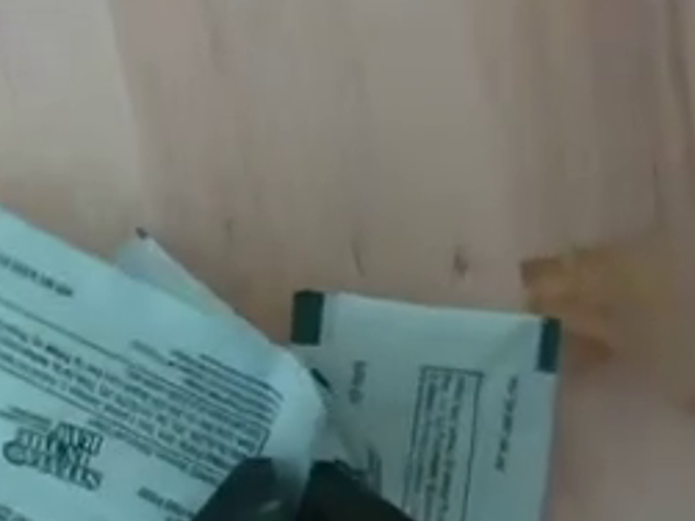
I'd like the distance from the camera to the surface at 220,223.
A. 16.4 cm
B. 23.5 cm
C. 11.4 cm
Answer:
C. 11.4 cm
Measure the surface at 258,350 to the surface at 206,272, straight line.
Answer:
1.3 cm
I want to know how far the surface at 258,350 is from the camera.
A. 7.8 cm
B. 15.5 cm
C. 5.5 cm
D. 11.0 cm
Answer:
D. 11.0 cm
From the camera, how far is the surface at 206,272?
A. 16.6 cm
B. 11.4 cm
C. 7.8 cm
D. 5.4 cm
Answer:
B. 11.4 cm
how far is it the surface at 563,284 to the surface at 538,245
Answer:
0.6 cm
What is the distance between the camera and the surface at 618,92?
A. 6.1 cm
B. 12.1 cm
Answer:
B. 12.1 cm
